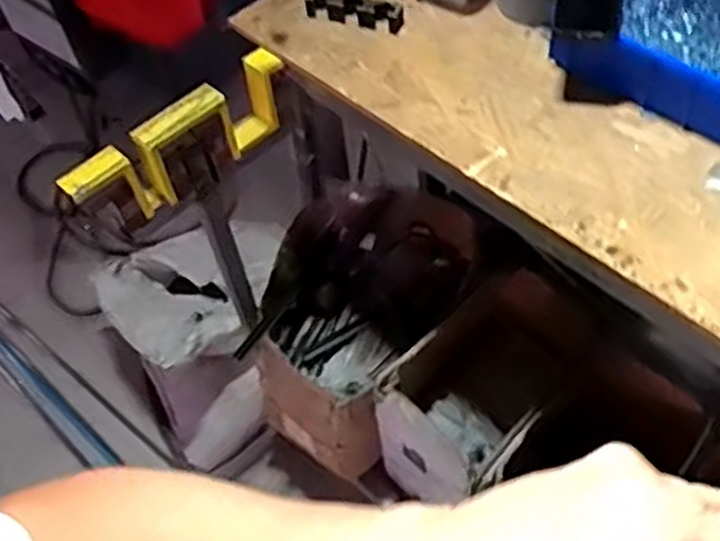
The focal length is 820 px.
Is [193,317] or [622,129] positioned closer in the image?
[622,129]

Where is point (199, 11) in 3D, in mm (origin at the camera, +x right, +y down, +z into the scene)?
(-412, -667, 2082)

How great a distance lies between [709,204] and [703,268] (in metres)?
0.087

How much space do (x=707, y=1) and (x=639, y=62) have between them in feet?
0.449

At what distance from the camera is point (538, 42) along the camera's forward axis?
42.05 inches

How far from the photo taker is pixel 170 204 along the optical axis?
1138 millimetres

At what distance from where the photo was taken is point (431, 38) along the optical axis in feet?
3.645

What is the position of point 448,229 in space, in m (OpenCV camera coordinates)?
(0.169, -0.079, 1.562)

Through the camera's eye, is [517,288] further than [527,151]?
Yes

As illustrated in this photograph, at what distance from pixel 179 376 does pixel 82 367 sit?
17.83 inches

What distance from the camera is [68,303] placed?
2.242m

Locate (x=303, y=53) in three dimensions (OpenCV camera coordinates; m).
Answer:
(-0.077, -0.299, 1.115)

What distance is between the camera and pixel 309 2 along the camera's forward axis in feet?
3.752

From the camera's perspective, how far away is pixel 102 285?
1.831m

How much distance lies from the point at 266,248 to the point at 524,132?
35.57 inches

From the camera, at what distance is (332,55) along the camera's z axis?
3.633 ft

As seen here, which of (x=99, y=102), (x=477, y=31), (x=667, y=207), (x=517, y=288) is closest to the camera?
(x=667, y=207)

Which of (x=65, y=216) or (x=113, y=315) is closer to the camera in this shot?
(x=113, y=315)

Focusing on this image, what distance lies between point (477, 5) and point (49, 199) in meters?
1.709

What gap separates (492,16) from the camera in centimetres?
110.7

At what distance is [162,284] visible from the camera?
1807 mm

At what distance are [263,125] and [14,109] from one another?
0.849m

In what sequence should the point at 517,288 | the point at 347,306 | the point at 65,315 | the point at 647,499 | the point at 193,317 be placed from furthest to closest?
the point at 65,315 > the point at 193,317 > the point at 347,306 > the point at 517,288 > the point at 647,499
